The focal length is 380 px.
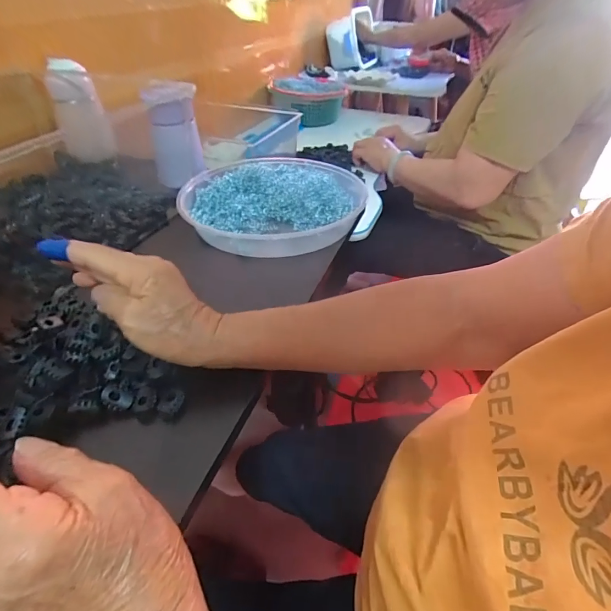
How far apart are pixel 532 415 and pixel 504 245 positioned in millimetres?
625

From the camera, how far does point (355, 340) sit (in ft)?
0.961

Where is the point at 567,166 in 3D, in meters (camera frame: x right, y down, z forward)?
(0.444, -0.236, 0.647)

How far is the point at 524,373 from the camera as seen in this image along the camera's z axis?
0.209m

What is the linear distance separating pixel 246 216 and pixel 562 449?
1.360 ft

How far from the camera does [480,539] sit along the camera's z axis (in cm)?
20.1

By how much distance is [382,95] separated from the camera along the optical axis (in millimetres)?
1297

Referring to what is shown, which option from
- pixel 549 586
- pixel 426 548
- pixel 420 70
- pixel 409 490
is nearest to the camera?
pixel 549 586

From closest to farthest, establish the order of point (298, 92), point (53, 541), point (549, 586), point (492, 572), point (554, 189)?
point (53, 541), point (549, 586), point (492, 572), point (554, 189), point (298, 92)

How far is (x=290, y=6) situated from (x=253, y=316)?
1.437 metres

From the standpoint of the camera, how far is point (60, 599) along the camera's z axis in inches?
5.80

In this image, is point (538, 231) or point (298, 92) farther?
point (298, 92)

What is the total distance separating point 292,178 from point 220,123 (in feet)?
2.388

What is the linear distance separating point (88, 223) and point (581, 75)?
69.8 centimetres

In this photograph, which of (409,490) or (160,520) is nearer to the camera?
(160,520)

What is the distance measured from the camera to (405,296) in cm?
29.3

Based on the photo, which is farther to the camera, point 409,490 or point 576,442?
point 409,490

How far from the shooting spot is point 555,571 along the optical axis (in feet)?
0.559

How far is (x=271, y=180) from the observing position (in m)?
0.531

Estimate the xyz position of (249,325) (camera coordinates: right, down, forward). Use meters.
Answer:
(-0.043, 0.015, 0.293)

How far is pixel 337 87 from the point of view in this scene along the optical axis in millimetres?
1119

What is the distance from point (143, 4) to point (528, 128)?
72.0cm

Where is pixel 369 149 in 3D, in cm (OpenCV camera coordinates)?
(14.8, -35.9, 88.2)
